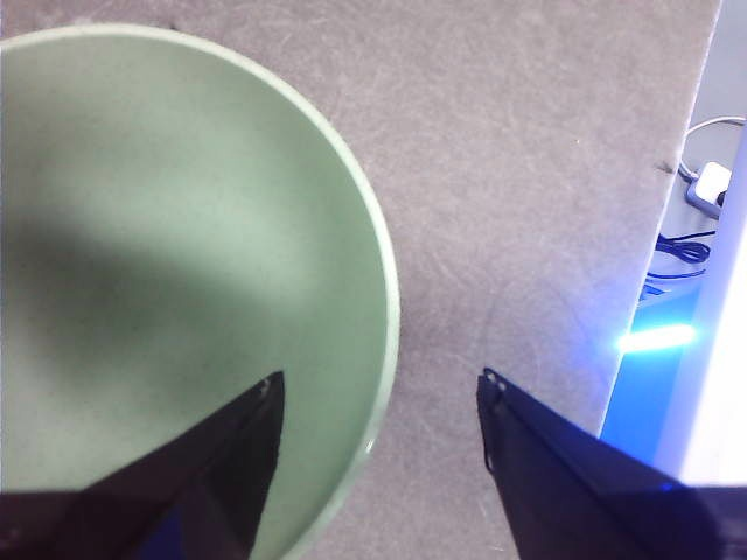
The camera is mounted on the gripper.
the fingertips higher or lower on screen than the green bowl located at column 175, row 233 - Lower
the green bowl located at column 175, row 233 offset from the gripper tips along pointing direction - 10 centimetres
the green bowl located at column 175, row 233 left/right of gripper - Left
